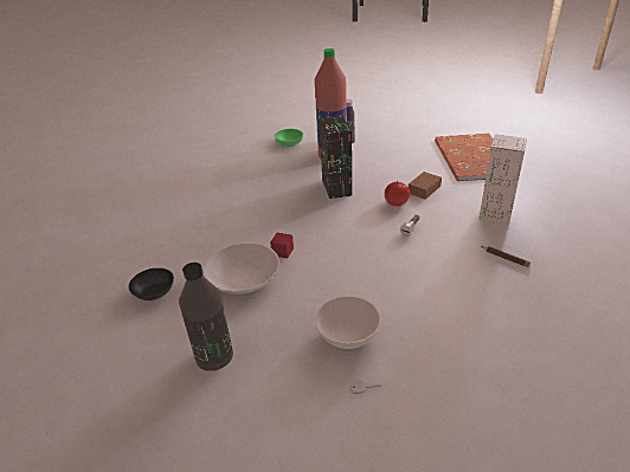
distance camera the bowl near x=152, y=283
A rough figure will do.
43 inches
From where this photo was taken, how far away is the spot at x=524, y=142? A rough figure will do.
44 inches
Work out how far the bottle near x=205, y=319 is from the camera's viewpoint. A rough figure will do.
33 inches
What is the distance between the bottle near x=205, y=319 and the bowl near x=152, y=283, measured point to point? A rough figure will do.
12 inches
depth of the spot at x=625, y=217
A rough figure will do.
48 inches
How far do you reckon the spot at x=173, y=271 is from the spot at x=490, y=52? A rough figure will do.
72 inches
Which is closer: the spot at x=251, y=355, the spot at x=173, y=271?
the spot at x=251, y=355
